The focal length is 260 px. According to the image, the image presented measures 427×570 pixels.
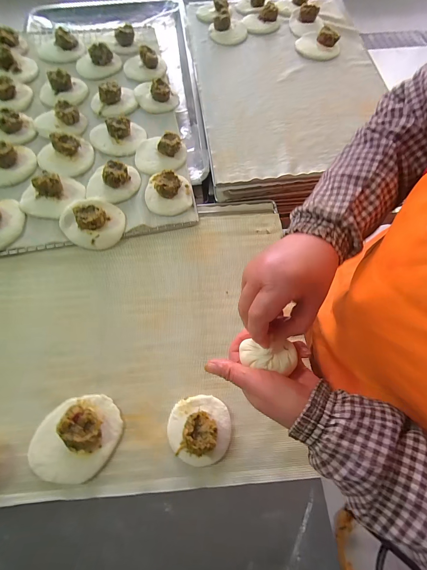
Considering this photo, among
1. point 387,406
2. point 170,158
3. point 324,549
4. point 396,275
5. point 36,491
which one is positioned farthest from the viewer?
point 170,158

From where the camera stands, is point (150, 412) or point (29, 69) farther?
point (29, 69)

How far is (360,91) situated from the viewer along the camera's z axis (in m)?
0.547

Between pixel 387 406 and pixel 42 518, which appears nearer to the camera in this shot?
pixel 387 406

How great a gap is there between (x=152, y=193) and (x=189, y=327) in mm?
243

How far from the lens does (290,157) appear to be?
476 mm

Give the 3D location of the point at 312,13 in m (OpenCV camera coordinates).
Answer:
(0.241, -0.663, 0.629)

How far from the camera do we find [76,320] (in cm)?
38.3

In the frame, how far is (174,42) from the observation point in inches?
24.54

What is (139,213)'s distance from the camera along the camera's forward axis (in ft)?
1.449

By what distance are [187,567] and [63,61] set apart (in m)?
0.969

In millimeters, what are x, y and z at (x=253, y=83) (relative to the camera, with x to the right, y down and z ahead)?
(87, -432, 552)

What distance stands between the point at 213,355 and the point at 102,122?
497 mm

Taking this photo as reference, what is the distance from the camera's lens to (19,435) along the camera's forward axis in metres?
0.332

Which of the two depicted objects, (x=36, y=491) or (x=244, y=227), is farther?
(x=244, y=227)

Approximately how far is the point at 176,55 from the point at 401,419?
31.44 inches

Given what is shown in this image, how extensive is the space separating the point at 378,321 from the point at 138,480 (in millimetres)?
327

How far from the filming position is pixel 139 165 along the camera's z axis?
479 millimetres

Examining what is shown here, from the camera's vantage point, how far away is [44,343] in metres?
0.369

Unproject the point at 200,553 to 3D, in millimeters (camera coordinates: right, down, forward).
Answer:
(-18, 386, 370)

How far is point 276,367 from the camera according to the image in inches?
9.63

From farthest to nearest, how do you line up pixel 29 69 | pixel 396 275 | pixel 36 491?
pixel 29 69
pixel 36 491
pixel 396 275

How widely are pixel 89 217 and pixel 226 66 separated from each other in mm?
472
